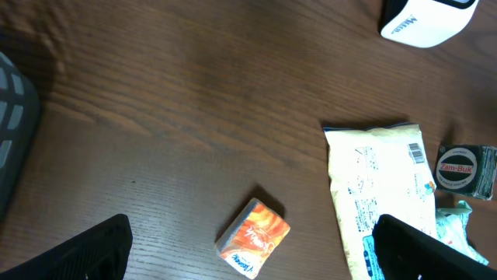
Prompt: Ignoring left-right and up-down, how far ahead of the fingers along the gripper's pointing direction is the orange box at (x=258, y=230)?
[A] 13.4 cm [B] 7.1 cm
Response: A

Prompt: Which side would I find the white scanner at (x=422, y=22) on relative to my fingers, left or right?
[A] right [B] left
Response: A

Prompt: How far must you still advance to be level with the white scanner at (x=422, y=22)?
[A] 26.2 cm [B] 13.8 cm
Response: A

